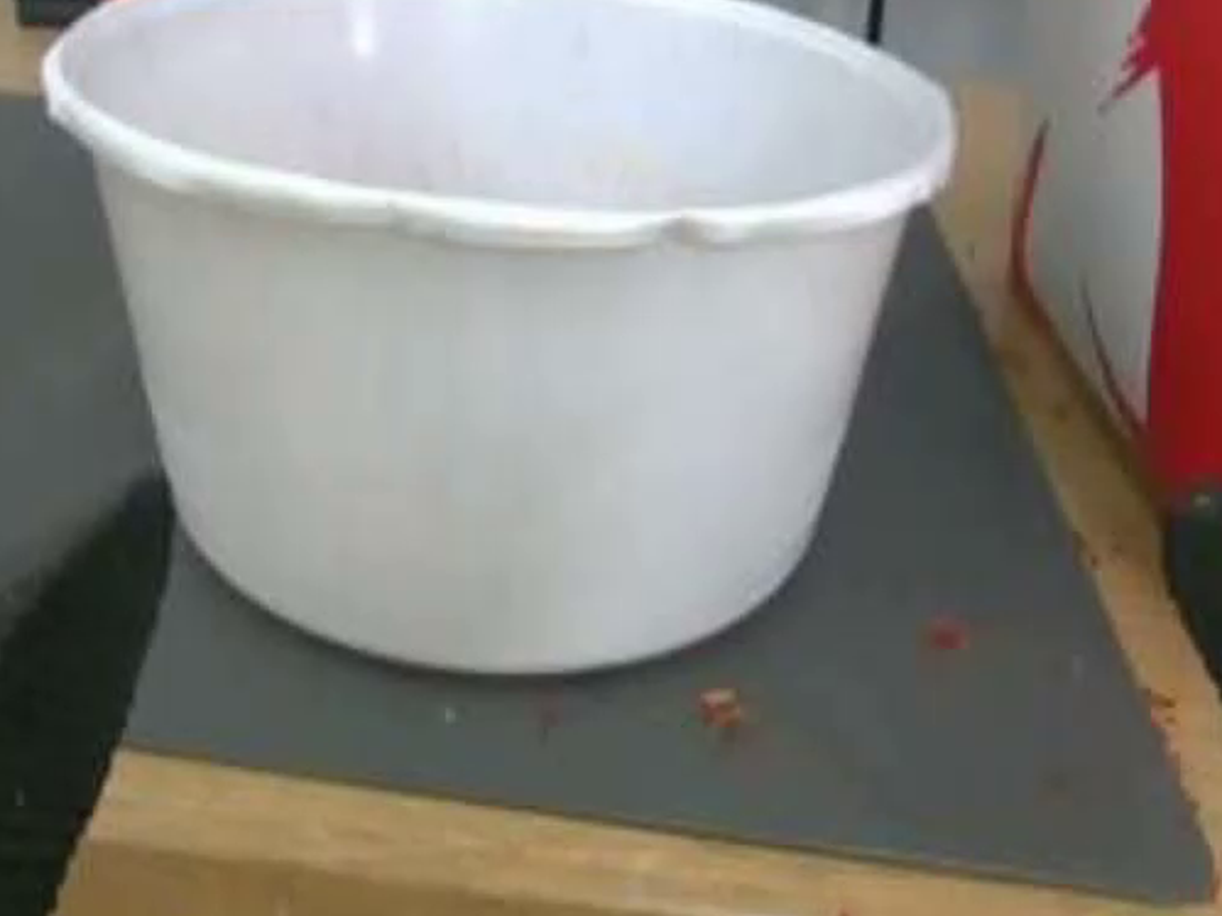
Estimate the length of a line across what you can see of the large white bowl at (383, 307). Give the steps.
True span ≈ 16.6 cm
Opposite edges: (122, 282), (864, 353)
Apparent span = sqrt((864 - 122)^2 + (353 - 282)^2) = 745 px
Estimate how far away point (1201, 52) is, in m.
0.302
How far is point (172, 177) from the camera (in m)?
0.226
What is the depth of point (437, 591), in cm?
25.5
